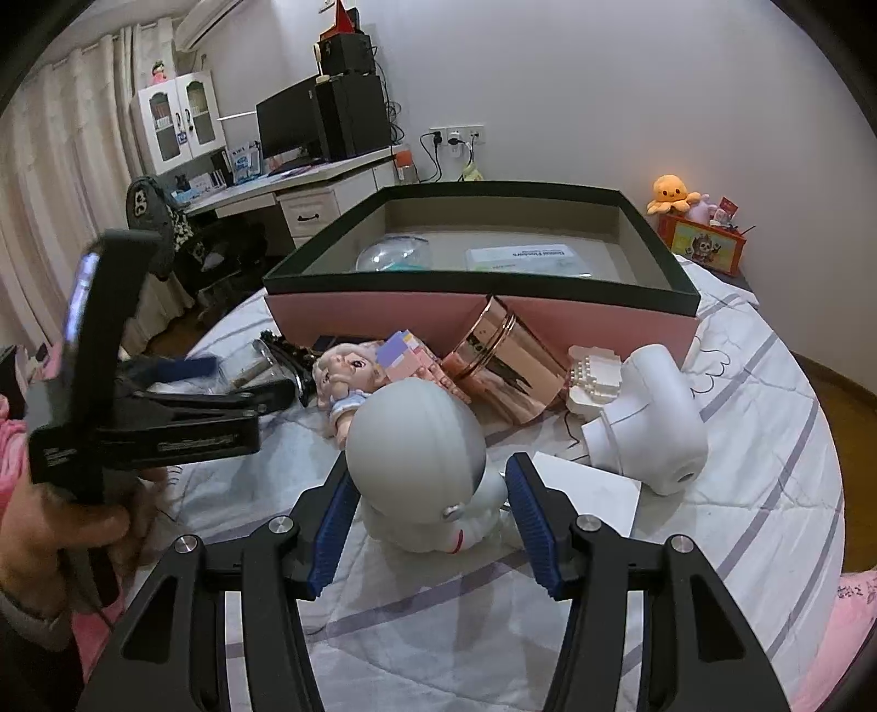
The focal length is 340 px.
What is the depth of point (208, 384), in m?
0.218
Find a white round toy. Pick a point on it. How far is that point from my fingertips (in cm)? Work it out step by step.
Where the fingertips would meet: pixel (434, 468), depth ≈ 12.9 cm
White round toy: pixel (415, 446), depth ≈ 8.7 cm
Forward = object depth - fingertip depth = 8.7 - 12.9 = -4.2 cm
Right of the fingertips ≈ -0.5 cm
Down from the fingertips ≈ -1.8 cm
Straight-line distance = √(forward² + right² + down²) = √((-4.2)² + (-0.5)² + (-1.8)²) = 4.6 cm
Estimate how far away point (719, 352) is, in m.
0.178
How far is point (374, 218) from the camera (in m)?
0.353
